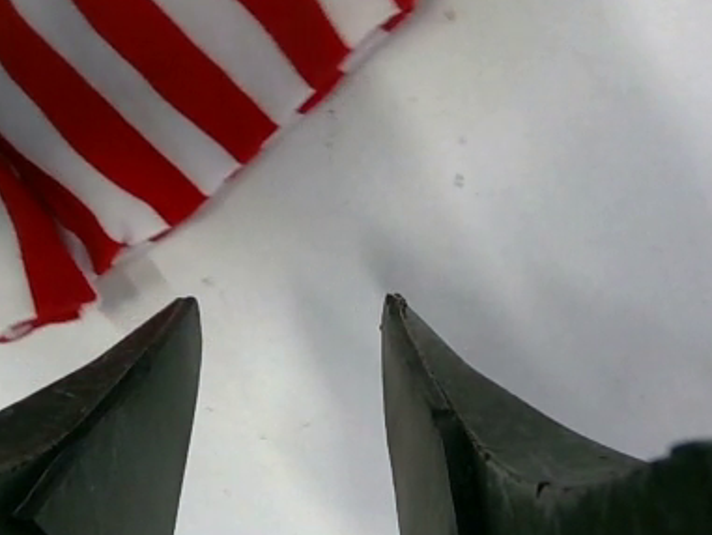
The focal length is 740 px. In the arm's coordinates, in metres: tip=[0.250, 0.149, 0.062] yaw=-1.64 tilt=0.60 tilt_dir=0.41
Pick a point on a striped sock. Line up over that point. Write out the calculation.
Striped sock: pixel (197, 6)
Where the gripper would land: (356, 230)
Gap right in the image ≈ -0.041 m
Gap up in the image ≈ 0.057 m
Image right, in the arm's axes = (cos(yaw), sin(yaw)) = (cos(-1.64), sin(-1.64)) = (-0.069, -0.998)
Image up, in the arm's axes = (-sin(yaw), cos(yaw)) = (0.998, -0.069)
Move = gap right × image right + gap up × image up = -0.041 × (-0.069, -0.998) + 0.057 × (0.998, -0.069) = (0.060, 0.037) m
Goal = tip + move = (0.250, 0.149) + (0.060, 0.037) = (0.310, 0.186) m
Distance to move = √(0.060² + 0.037²) = 0.070 m
Lined up before moving (within 0.02 m)? 0.070 ≥ 0.02, so no
